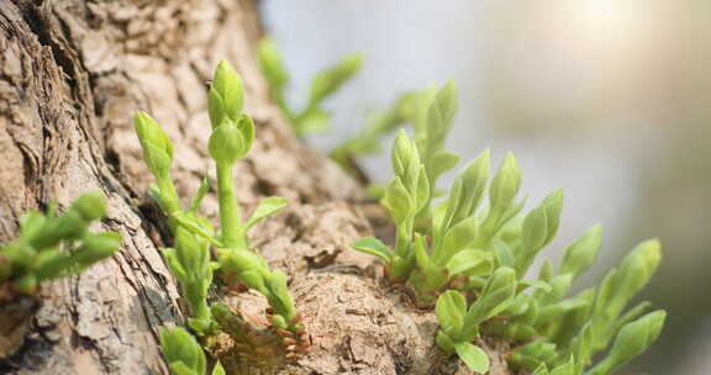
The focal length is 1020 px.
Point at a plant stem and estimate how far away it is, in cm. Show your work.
Pixel: (228, 209)
Edges: (221, 163), (236, 247)
Size in pixels = √((236 − 221)² + (247 − 163)²) = 85 px
Actual size ≈ 2.0 cm
Distance from the camera = focal length × actual size / size in pixels = 1020 × 2.0 / 85 = 24.0 cm
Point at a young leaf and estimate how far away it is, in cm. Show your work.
Pixel: (490, 300)
Edges: (463, 338), (514, 270)
Size in pixels = √((514 − 463)² + (338 − 270)²) = 85 px
Actual size ≈ 1.9 cm
Distance from the camera = focal length × actual size / size in pixels = 1020 × 1.9 / 85 = 22.8 cm
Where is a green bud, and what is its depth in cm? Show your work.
Pixel: (540, 230)
Edges: (519, 271), (559, 190)
Size in pixels = √((559 − 519)² + (271 − 190)²) = 90 px
Actual size ≈ 2.1 cm
Distance from the camera = focal length × actual size / size in pixels = 1020 × 2.1 / 90 = 23.8 cm
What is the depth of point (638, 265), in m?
0.265
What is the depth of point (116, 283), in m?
0.221
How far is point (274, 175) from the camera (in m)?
0.306
